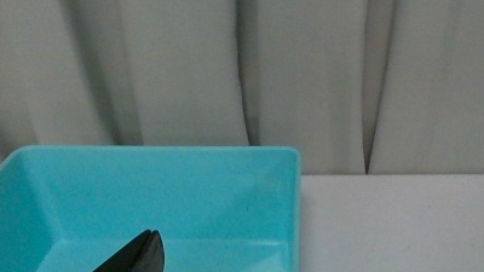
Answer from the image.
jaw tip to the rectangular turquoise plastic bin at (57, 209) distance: 40.7 centimeters
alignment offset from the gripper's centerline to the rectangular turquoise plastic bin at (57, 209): left 23.2 centimeters / down 20.7 centimeters
